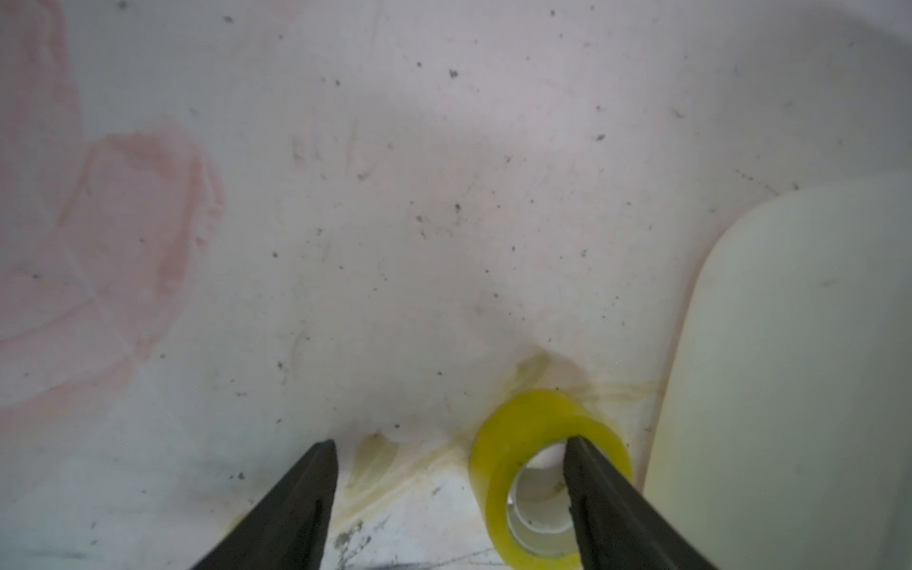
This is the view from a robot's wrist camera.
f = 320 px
pointing at the yellow roll at x=539, y=418: required horizontal and vertical move
Answer in cm. Spell it out.
Answer: Right: three centimetres / up: one centimetre
